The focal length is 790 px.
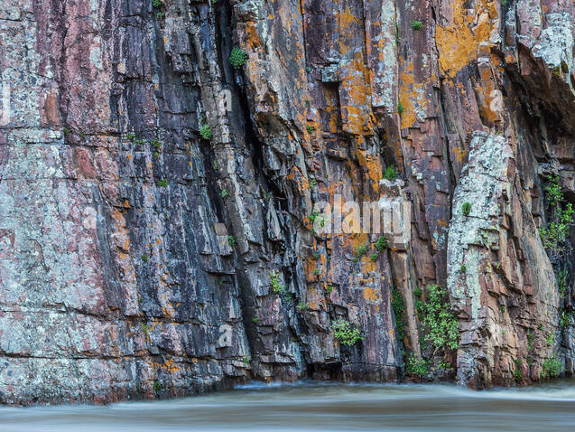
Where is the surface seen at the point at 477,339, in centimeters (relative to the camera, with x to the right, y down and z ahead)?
(307, 198, 1239)

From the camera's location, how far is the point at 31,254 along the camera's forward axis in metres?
13.2

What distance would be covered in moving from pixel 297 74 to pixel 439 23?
262cm

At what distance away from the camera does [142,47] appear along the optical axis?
46.1ft

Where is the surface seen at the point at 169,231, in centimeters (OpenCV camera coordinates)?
(-197, 28, 1352)

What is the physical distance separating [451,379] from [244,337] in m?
3.57

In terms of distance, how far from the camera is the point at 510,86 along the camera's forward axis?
13.8m

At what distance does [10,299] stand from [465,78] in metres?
8.37

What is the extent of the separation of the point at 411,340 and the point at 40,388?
19.7 ft

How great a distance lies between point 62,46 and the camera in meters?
14.0

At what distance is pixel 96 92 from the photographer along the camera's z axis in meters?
13.9

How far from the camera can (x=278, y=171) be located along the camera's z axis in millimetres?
13554

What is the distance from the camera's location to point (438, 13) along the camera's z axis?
13.7 meters

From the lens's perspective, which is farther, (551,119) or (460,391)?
(551,119)

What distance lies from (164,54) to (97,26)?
1.22 metres

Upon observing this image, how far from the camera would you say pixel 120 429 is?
1088 cm

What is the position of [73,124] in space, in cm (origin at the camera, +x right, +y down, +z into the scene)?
(-357, -152, 1377)

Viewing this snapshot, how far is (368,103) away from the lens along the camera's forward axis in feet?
44.7

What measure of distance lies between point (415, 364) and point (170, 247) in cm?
456
